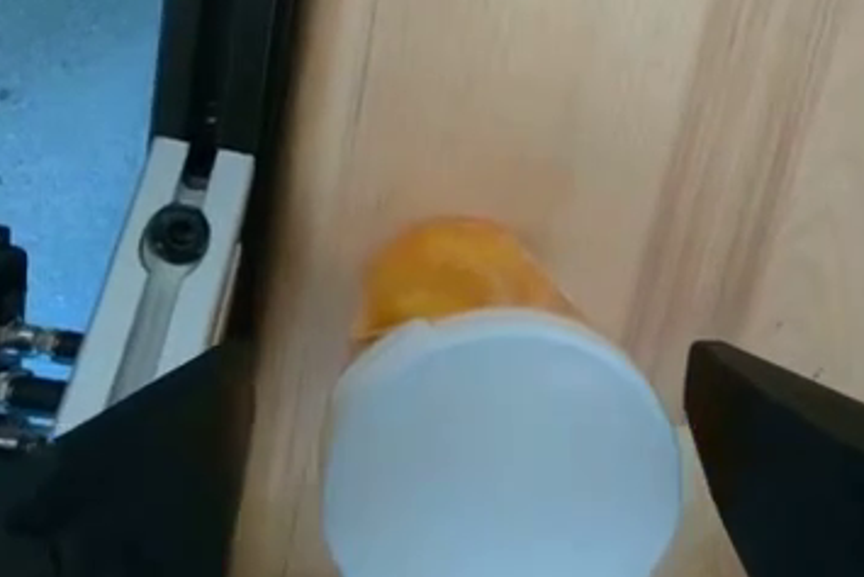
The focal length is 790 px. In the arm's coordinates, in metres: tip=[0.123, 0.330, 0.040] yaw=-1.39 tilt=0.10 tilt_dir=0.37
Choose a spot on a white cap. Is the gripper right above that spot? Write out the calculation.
White cap: at (505, 456)
Where the gripper would land: (491, 369)
Gap right in the picture: about 0.000 m
Gap up in the picture: about -0.003 m
Picture right, in the arm's axes = (cos(yaw), sin(yaw)) = (cos(-1.39), sin(-1.39)) = (0.180, -0.984)
Picture up, in the arm's axes = (-sin(yaw), cos(yaw)) = (0.984, 0.180)
Move = gap right * picture right + gap up * picture up = 0.000 * (0.180, -0.984) + (-0.003) * (0.984, 0.180) = (-0.003, -0.001) m
Target = tip + move = (0.123, 0.330) + (-0.003, -0.001) = (0.120, 0.329) m
Length of the move = sqrt((-0.003)^2 + (-0.001)^2) = 0.003 m
Lined up (within 0.02 m)? 0.003 < 0.02, so yes
